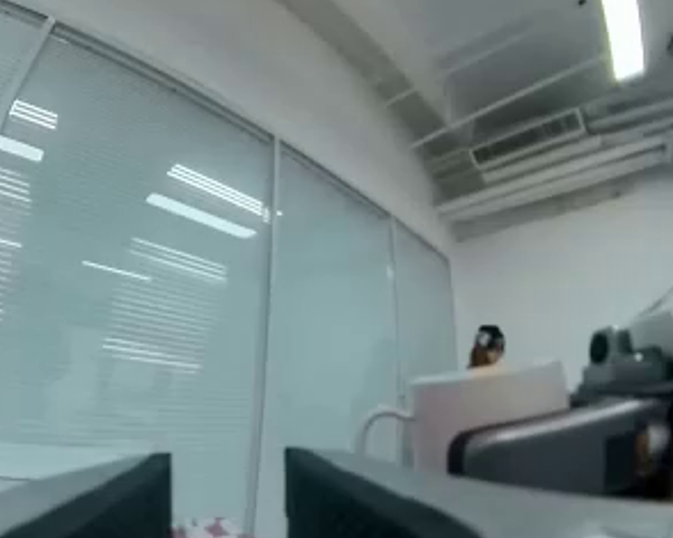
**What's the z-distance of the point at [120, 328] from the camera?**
946 millimeters

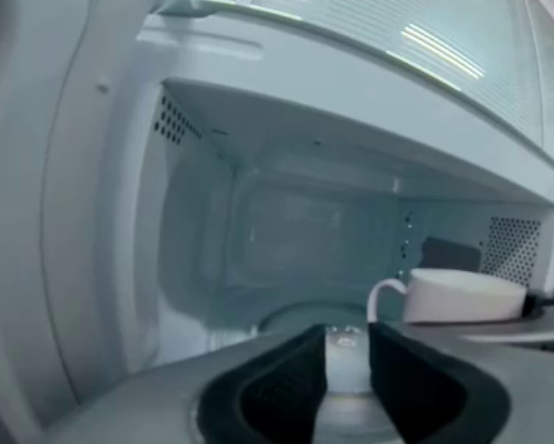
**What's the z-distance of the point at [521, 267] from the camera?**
164 millimeters

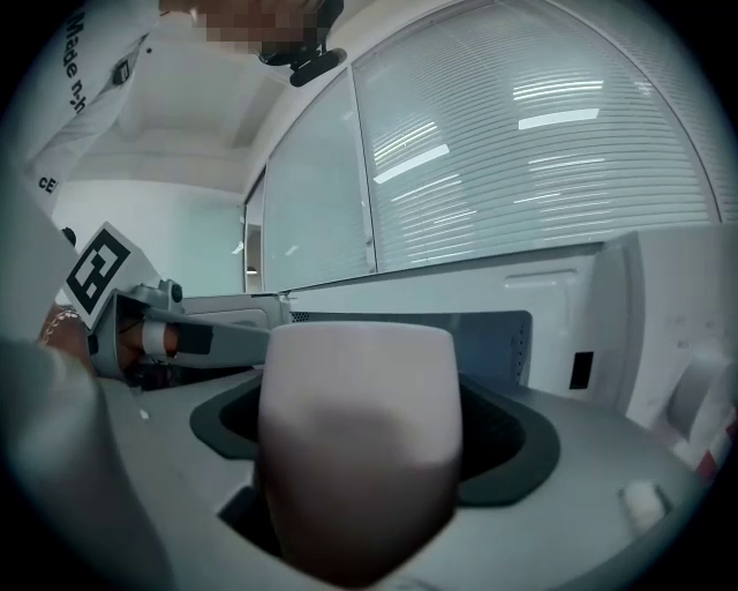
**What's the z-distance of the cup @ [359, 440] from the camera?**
50 millimeters

